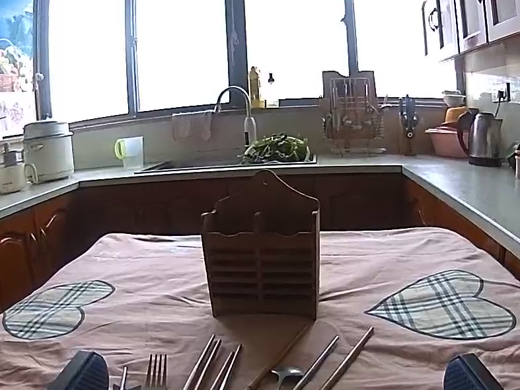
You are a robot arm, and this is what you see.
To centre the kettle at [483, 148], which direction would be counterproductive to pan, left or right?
left

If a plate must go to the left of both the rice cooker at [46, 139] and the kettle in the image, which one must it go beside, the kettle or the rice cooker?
the rice cooker

